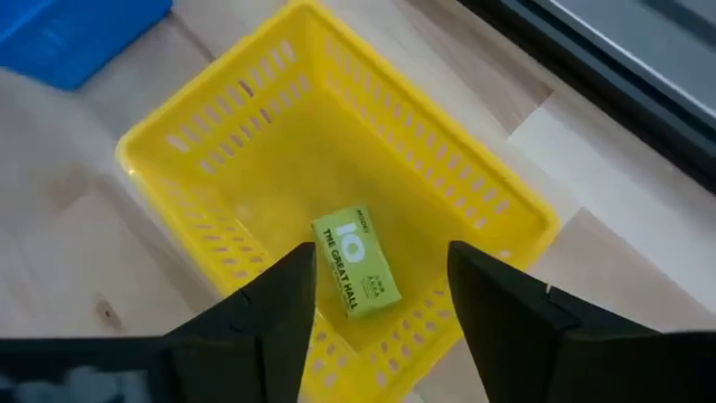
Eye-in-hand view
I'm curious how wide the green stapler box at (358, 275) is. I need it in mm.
26 millimeters
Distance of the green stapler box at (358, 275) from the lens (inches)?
6.9 inches
